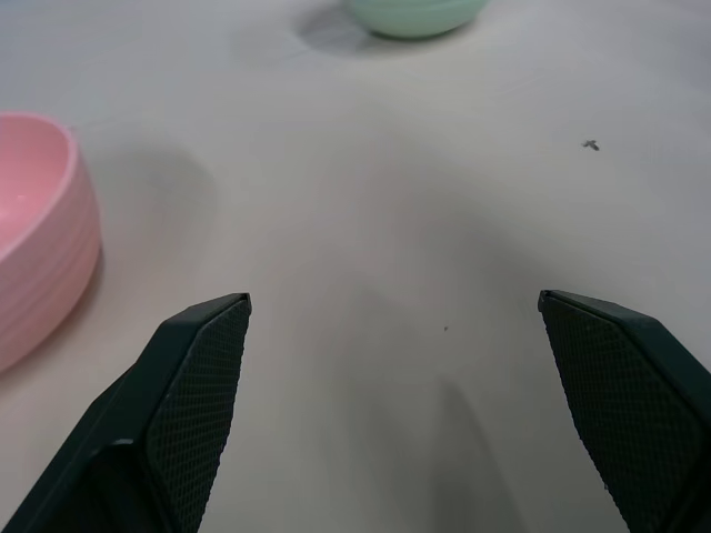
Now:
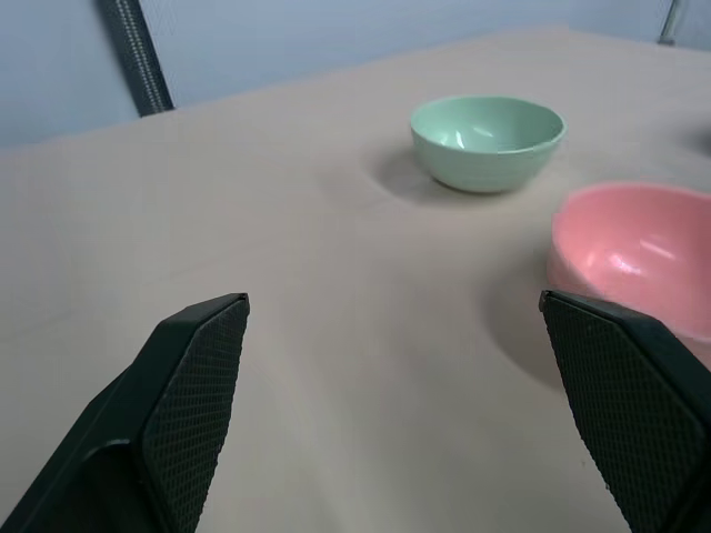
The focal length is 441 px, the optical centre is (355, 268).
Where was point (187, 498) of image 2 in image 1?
on the gripper
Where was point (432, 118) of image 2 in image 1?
out of view
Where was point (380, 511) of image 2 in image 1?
hidden
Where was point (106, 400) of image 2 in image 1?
on the gripper
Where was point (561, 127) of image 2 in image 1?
out of view
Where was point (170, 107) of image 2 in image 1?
out of view
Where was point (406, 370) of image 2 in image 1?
[264, 237]
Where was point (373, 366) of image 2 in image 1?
[230, 235]
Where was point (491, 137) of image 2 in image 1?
out of view
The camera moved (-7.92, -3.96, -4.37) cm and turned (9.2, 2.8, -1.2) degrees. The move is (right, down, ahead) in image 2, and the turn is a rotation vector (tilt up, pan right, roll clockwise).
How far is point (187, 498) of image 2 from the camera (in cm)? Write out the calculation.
Same point in image 1: it moves with the camera, so can't triangulate
Estimated depth: about 6.7 cm
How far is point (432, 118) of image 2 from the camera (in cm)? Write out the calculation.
Same point in image 1: out of view, so can't triangulate
Estimated depth: about 41.7 cm
